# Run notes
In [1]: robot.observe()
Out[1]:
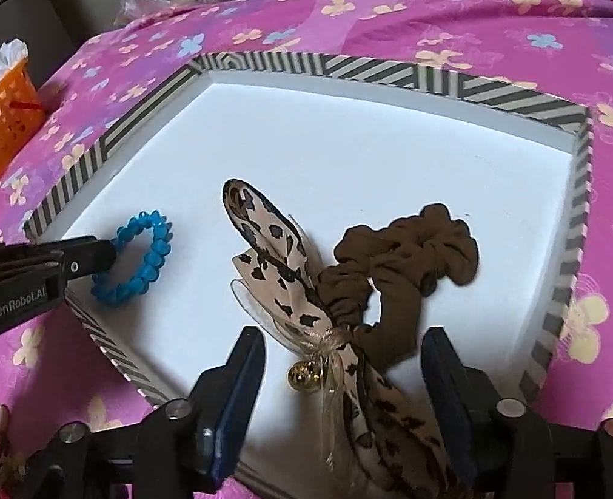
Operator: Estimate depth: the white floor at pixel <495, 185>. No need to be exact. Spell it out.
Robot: Eighteen centimetres.
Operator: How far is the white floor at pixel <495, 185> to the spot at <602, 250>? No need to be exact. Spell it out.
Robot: Seven centimetres.
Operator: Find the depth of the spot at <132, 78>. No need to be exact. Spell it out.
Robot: Forty-five centimetres.
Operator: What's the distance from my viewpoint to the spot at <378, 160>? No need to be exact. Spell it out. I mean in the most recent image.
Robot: Twenty-one centimetres.
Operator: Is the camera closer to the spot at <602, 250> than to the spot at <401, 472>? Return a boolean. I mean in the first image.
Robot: False
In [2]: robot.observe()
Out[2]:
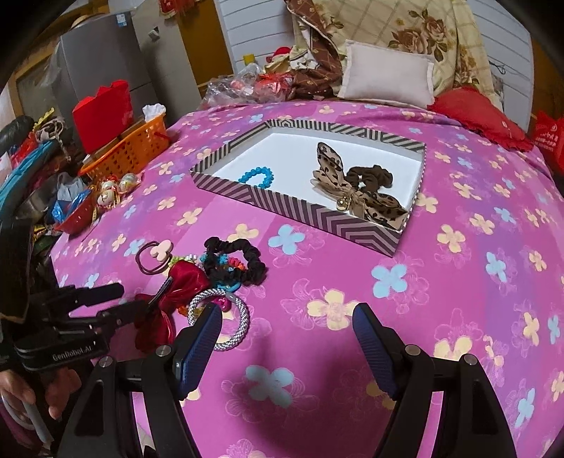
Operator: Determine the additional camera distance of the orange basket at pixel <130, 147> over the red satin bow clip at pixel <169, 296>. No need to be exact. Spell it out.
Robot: Twenty-seven centimetres.
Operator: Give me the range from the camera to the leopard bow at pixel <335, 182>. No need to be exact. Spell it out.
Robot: Twenty-five centimetres.
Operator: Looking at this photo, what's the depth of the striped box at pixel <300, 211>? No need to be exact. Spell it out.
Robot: Twenty-three centimetres.
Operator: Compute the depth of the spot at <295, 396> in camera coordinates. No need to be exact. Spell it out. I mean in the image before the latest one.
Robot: Fifteen centimetres.
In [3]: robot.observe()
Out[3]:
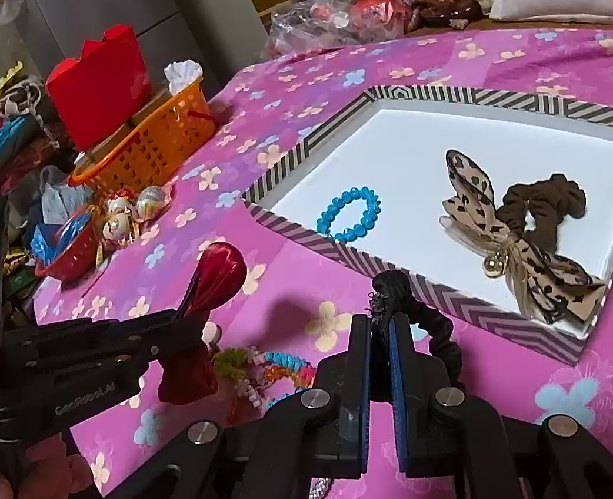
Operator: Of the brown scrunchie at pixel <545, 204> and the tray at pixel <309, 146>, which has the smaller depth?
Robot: The brown scrunchie.
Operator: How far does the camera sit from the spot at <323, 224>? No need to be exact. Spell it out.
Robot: Thirty-three centimetres.
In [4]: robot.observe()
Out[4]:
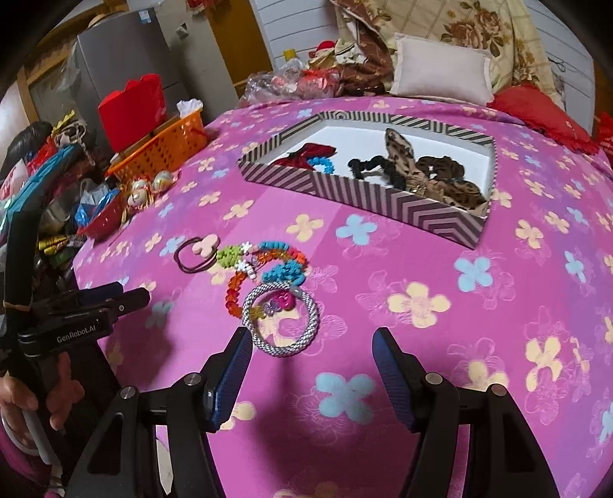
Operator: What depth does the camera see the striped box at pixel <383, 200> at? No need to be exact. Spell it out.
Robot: Twenty centimetres.
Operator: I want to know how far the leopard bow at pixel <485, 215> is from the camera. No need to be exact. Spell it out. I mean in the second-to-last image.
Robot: Twenty-two centimetres.
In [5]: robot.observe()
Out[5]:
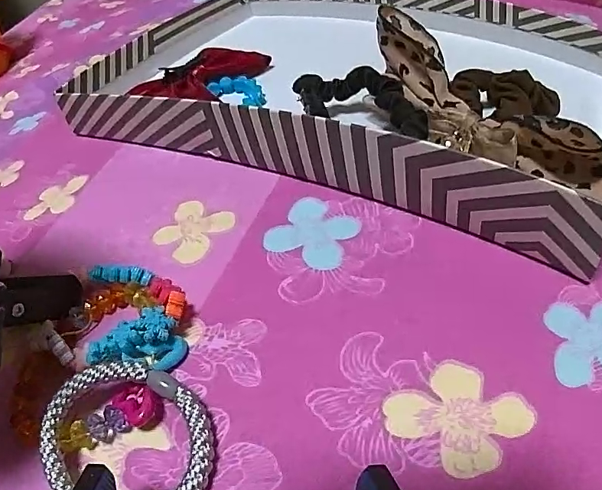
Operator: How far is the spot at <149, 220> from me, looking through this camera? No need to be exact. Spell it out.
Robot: Twenty-two centimetres.
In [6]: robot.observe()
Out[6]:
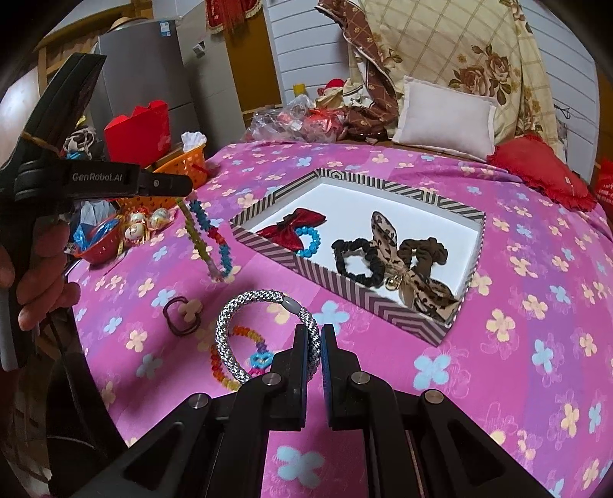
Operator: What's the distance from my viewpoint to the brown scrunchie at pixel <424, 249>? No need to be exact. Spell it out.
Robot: Twenty-five centimetres.
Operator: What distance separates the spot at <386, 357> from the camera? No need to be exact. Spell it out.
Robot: Twenty centimetres.
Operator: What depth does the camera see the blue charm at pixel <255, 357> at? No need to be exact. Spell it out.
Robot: Twenty-one centimetres.
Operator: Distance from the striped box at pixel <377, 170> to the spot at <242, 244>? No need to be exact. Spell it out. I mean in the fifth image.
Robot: Six centimetres.
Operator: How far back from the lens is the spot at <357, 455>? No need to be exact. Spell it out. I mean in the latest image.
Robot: Fourteen centimetres.
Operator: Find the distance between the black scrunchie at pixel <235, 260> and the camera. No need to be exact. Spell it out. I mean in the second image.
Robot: Twenty-two centimetres.
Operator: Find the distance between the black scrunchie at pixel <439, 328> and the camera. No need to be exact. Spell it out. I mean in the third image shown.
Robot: Fourteen centimetres.
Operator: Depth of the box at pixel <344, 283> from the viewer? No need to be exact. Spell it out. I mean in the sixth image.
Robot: Twenty-three centimetres.
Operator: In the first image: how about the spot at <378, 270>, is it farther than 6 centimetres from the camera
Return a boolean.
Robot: True
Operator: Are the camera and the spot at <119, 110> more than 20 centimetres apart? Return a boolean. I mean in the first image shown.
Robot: True
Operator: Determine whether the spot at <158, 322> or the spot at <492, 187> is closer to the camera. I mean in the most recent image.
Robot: The spot at <158, 322>.
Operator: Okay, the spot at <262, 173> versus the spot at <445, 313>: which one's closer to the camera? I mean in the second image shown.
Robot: The spot at <445, 313>.
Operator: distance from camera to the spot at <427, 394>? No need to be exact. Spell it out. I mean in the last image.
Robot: Six centimetres.
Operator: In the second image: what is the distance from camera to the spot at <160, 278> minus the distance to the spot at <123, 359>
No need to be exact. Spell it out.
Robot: Six centimetres.
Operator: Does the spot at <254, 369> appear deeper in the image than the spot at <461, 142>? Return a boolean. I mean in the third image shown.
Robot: False
